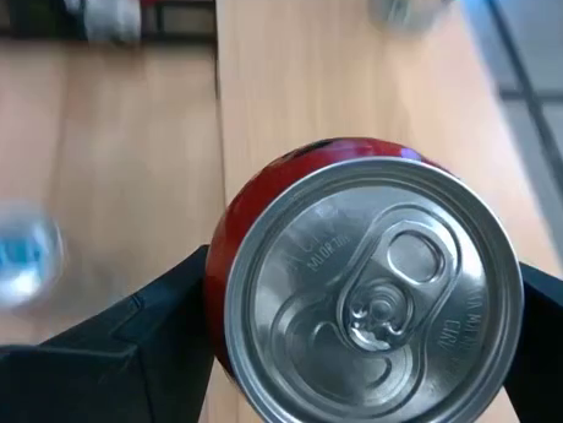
fingertips—the red can seen at (x=366, y=289) distance?
=> 3.4 cm
